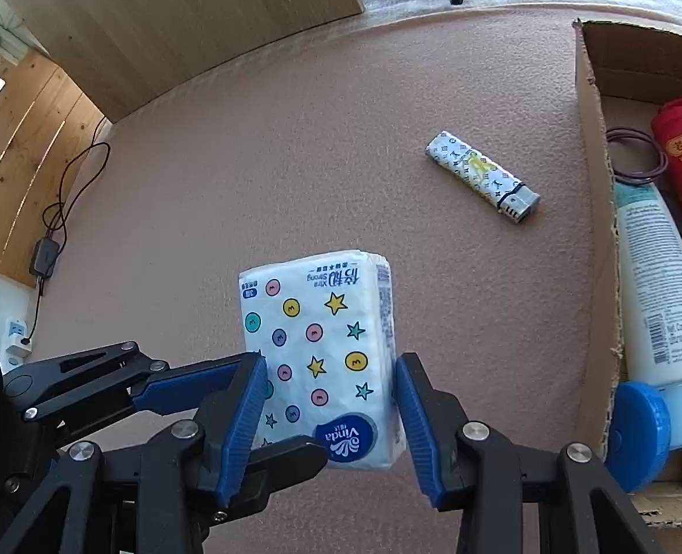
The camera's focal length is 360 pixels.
> Depth estimate for point <33, 307>, please. Measure in cm. Use a full sentence.
The camera sees point <33, 307> at a depth of 48.6 cm.
> Could you figure out which of point <77, 11> and point <430, 221> is farther away? Use a full sentence.
Measured from the camera, the farther of point <77, 11> and point <430, 221> is point <77, 11>.
> Is the separation between point <93, 54> and the camera under 20 cm? Return a boolean.
false
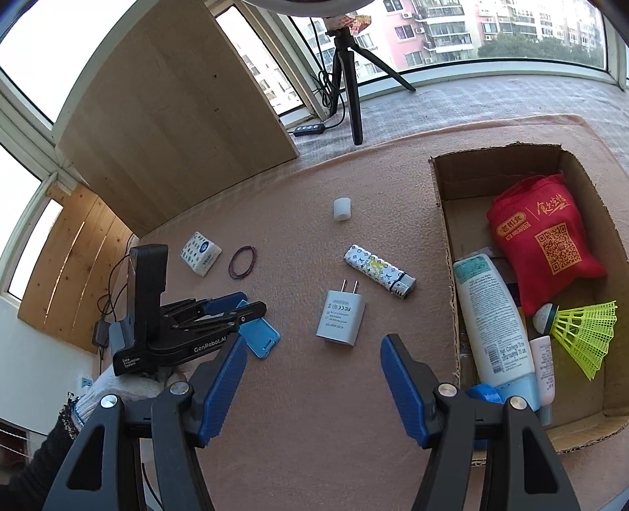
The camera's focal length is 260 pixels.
> Depth estimate for point <99, 243>, please. Measure in cm. Use a full sentence.
The camera sees point <99, 243> at a depth of 58.9 cm.
> Could you figure out which of point <143, 271> and point <231, 257> is farther away? Use a full sentence.
Measured from the camera, the farther of point <143, 271> and point <231, 257> is point <231, 257>.
> Is the separation between point <477, 264> and the camera under 30 cm? Return a boolean.
true
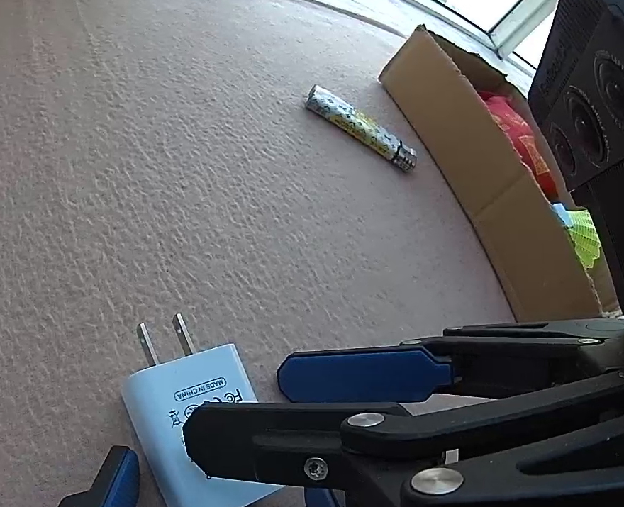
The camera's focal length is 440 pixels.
> Depth estimate for point <249, 343>, please. Measure in cm. Use a full sentence.
The camera sees point <249, 343> at a depth of 15.8 cm.
> Could you figure out which of point <175, 280> and point <262, 19> is farther away? Use a full sentence.
Measured from the camera, the farther of point <175, 280> and point <262, 19> is point <262, 19>.
> Is the separation between point <560, 163> and the camera under 30 cm? Return a boolean.
true
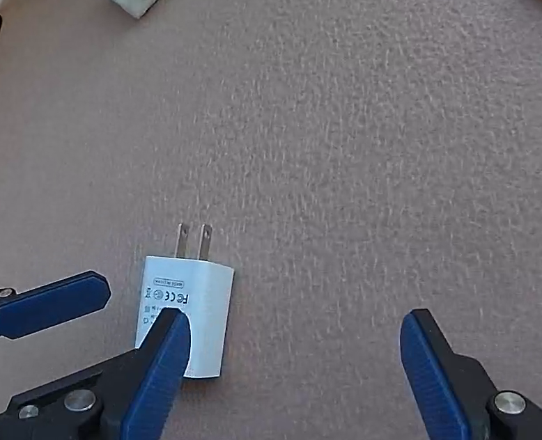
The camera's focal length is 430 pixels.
> Depth estimate for point <150, 56>, please. Measure in cm. Use a full sentence.
The camera sees point <150, 56> at a depth of 25.4 cm.
> Could you figure out which of point <230, 156> and point <457, 51> is farther away? Use a full sentence.
Measured from the camera, the farther of point <230, 156> and point <457, 51> is point <230, 156>.
> Is the separation between point <131, 115> and the camera under 40 cm? Return a boolean.
true
